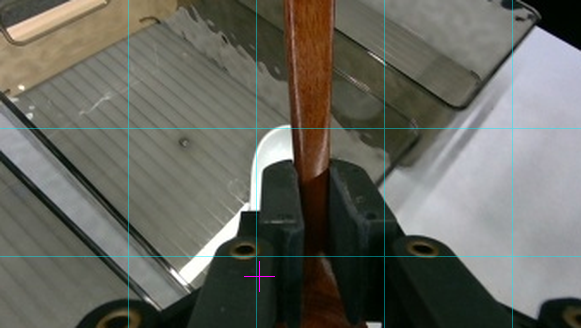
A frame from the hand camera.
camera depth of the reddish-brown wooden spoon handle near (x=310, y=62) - 8.8 centimetres
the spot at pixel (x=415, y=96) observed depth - 23.8 centimetres
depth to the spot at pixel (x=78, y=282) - 21.6 centimetres
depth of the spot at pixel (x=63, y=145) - 26.0 centimetres
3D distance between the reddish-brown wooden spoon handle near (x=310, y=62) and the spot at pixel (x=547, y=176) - 31.2 centimetres
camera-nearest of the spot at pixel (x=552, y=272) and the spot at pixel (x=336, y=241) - the spot at pixel (x=336, y=241)
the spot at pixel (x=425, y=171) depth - 29.8 centimetres
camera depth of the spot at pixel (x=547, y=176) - 31.6 centimetres
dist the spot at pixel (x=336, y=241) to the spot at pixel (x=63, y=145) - 24.5 centimetres
